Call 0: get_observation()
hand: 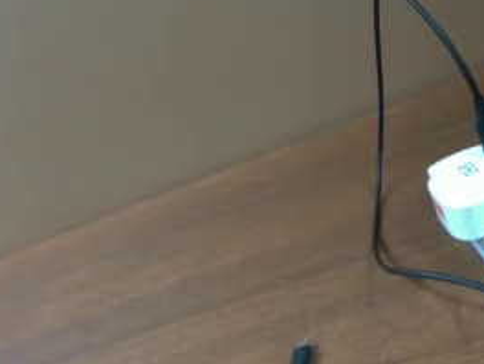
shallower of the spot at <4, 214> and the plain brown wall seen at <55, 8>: the plain brown wall seen at <55, 8>
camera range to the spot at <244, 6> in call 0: 22.6 in
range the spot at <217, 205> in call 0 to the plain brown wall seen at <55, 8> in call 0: 9.7 in
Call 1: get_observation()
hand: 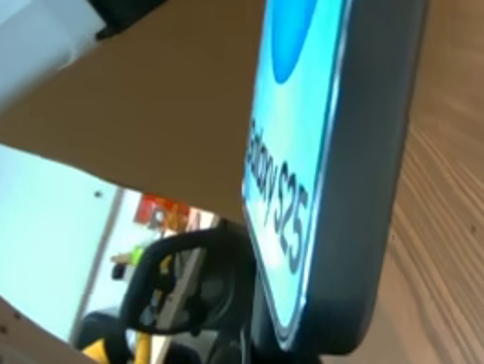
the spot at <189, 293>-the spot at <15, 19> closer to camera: the spot at <15, 19>
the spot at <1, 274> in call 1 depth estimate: 97.8 in
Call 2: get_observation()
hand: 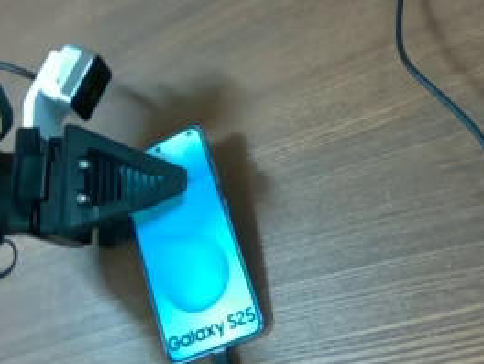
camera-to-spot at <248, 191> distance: 16.0 in
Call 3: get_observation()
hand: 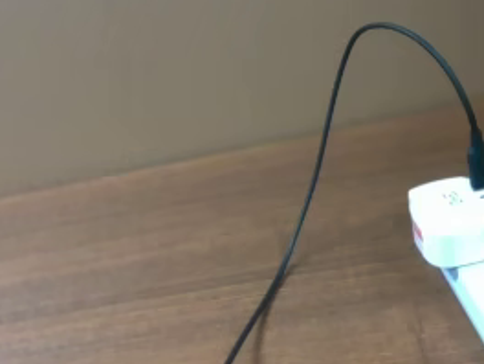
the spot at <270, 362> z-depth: 14.1 in
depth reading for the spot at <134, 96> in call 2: 19.5 in
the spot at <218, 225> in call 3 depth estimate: 20.3 in
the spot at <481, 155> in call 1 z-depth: 18.2 in
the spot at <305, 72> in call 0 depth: 23.8 in
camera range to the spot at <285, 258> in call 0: 18.1 in
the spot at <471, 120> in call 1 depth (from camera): 19.2 in
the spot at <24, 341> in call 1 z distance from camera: 14.2 in
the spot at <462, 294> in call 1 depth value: 17.1 in
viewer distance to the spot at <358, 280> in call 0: 15.8 in
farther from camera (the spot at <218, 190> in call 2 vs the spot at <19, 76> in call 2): the spot at <19, 76> in call 2
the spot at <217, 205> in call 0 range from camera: 23.1 in
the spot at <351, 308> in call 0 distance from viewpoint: 15.0 in
